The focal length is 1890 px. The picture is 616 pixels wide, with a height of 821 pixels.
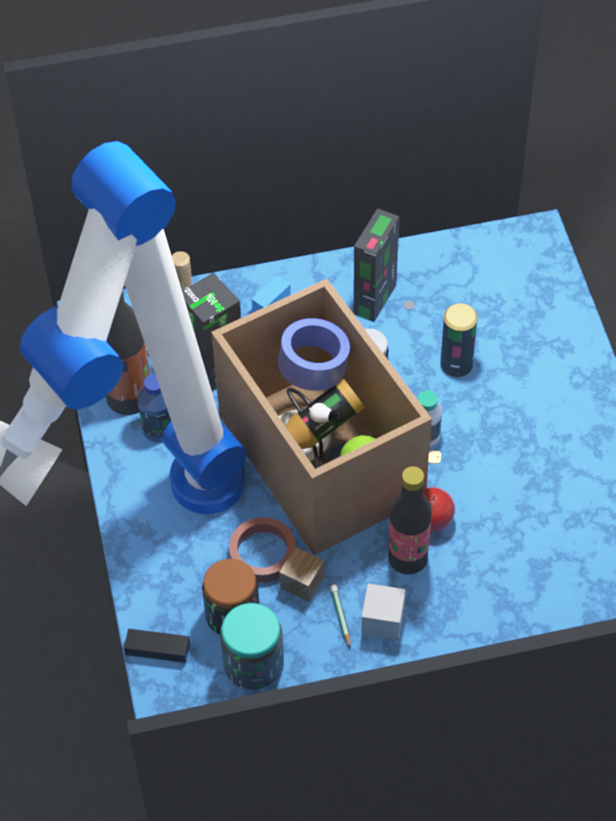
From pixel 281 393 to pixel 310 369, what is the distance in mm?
228

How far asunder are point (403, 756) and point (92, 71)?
3.901 ft

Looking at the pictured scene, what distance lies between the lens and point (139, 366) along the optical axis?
9.592 feet

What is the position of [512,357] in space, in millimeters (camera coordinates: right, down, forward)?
(332, -86, 3066)

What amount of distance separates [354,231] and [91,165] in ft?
4.169

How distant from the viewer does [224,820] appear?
272.5 cm

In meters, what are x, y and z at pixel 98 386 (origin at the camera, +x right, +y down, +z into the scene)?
(-0.256, -0.030, 2.312)

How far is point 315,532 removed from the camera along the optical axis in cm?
280.8

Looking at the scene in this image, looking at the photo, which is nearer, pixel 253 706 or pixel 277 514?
pixel 253 706

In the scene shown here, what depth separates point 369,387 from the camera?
9.488 feet

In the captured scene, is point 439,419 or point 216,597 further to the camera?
point 439,419

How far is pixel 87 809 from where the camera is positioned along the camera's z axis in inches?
139.09

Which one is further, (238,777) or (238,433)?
(238,433)

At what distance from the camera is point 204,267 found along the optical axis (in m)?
3.489

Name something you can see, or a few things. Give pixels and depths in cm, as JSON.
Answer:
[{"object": "pencil", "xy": [340, 613], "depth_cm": 279.4}]

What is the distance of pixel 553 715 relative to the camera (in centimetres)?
268.0

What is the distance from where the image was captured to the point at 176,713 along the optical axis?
244.4 cm

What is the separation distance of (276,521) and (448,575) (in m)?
0.273
